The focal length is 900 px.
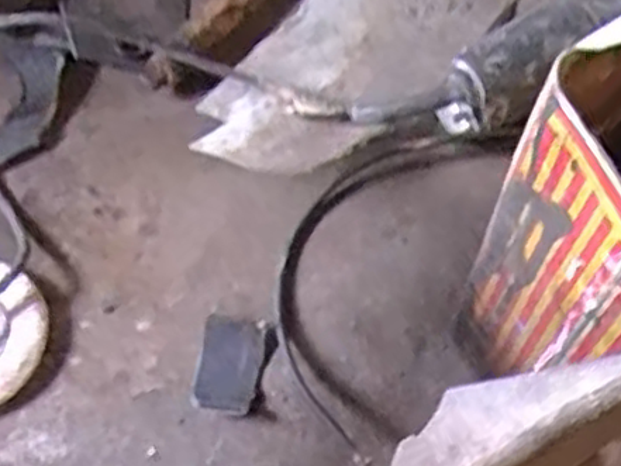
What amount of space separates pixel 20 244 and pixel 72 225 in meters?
0.032

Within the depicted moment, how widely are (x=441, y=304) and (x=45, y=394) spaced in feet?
0.744

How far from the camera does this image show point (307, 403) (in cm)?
50.0

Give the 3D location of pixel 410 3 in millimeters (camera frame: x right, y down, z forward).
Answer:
(67, -154, 605)

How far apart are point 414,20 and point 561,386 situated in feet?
1.303

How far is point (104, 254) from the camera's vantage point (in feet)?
1.806

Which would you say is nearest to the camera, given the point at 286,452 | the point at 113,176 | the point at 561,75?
the point at 561,75

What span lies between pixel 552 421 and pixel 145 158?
37.3cm

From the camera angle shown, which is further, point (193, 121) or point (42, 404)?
point (193, 121)

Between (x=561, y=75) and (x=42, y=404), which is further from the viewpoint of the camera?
(x=42, y=404)

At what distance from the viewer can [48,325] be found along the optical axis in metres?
0.520

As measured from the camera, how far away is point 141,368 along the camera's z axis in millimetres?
510

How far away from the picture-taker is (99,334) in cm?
52.3

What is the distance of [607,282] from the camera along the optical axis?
31.3cm

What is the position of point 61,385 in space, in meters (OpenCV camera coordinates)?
(-0.139, 0.085, 0.509)

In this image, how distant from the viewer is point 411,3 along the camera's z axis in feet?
1.982

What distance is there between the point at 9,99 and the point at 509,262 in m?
0.359

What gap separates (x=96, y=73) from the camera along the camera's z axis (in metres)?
0.598

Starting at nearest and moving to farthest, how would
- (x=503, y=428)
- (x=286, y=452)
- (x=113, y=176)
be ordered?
(x=503, y=428), (x=286, y=452), (x=113, y=176)

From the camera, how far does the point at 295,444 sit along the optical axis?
49.2cm

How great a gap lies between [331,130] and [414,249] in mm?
89

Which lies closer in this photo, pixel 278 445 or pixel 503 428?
pixel 503 428

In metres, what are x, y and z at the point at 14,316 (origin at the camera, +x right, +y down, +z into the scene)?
(-0.166, 0.047, 0.514)
